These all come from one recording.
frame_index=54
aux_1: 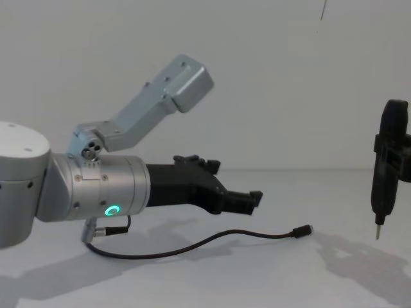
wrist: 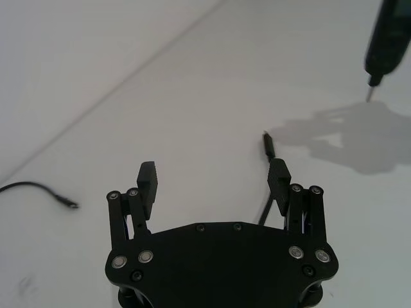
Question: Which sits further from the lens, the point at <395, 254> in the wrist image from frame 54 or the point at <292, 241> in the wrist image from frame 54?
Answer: point at <395, 254> in the wrist image from frame 54

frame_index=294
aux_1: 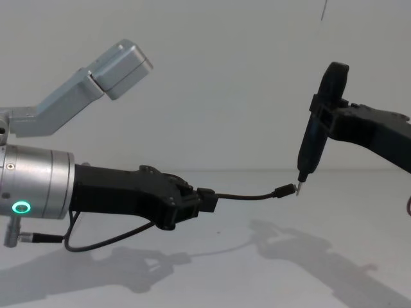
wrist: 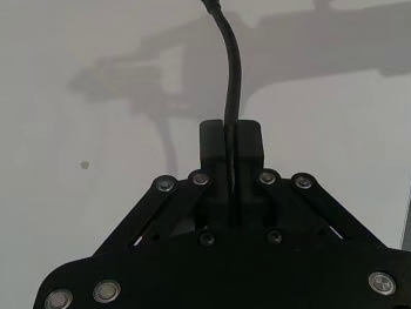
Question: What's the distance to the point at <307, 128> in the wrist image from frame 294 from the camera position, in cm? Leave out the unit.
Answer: 26.1

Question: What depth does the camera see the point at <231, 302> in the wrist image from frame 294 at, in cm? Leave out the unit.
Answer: 9.7

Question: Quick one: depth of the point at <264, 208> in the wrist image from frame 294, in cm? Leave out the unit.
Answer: 14.3

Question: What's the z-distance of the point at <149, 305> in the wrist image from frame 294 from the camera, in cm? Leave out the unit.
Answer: 9.7

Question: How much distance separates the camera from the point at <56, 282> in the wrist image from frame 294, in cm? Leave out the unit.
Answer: 10.3

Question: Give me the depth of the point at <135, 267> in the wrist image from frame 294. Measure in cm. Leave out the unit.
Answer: 10.5

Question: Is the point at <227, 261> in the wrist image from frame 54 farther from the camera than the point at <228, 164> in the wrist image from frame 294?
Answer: no

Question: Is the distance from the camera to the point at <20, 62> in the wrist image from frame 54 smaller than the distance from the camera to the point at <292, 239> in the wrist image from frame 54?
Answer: no

